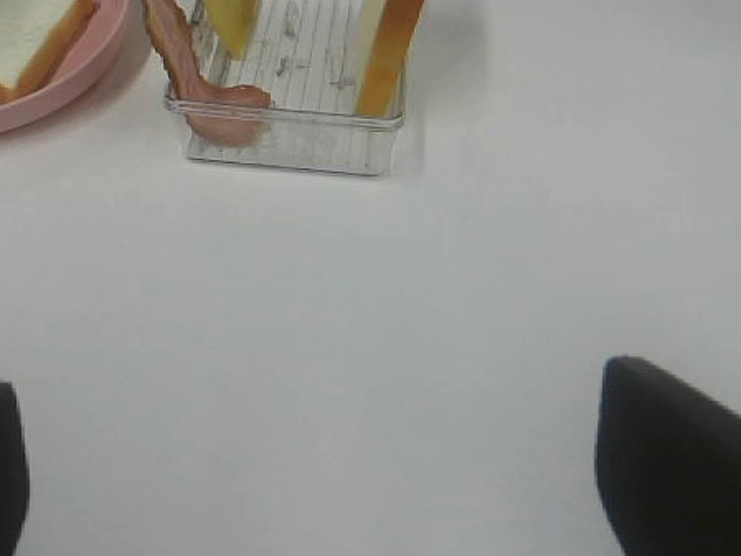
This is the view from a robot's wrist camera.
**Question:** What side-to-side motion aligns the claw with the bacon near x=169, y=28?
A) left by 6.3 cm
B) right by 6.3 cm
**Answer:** A

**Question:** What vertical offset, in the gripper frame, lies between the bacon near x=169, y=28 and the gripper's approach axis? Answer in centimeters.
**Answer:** Up by 0.5 cm

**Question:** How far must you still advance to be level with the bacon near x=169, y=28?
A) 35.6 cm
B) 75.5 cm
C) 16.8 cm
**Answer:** A

